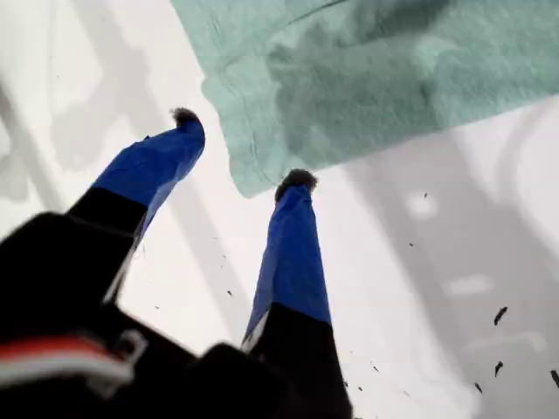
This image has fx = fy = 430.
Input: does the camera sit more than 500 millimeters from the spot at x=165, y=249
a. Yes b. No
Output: b
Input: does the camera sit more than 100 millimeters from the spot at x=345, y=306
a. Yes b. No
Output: a
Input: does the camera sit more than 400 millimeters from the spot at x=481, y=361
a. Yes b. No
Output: b
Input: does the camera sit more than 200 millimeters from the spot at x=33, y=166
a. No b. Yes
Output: b
